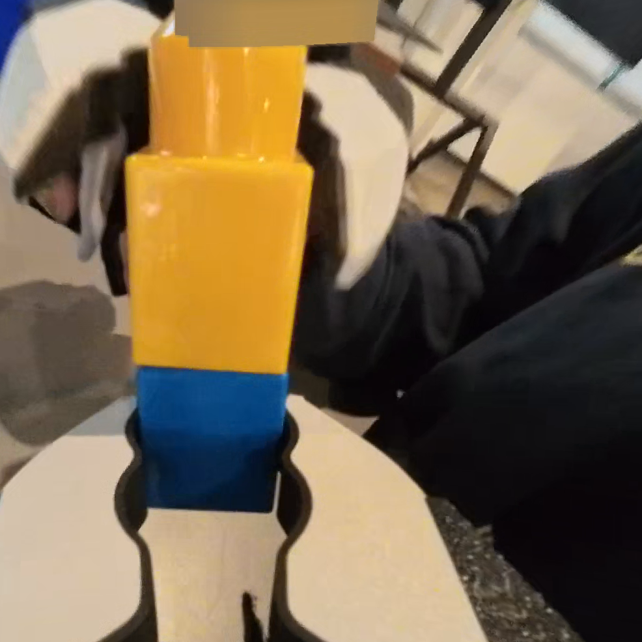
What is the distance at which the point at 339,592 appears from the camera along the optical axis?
71 millimetres

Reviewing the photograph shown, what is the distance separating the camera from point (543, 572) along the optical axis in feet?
0.626

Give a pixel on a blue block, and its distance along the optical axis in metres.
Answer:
(209, 457), 0.111 metres

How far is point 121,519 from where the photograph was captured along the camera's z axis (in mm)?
79

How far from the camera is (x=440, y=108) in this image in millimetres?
4062

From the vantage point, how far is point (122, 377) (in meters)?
0.253

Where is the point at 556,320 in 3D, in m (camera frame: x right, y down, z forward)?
(0.095, 0.005, 0.253)

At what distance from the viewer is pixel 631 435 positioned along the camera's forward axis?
196 mm

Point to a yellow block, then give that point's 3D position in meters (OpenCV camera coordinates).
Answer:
(219, 261), at (-0.018, -0.010, 0.094)

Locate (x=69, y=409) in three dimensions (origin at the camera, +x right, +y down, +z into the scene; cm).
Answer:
(-11.5, 3.9, 22.0)

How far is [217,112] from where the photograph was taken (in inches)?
3.48

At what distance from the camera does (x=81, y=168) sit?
0.476 feet
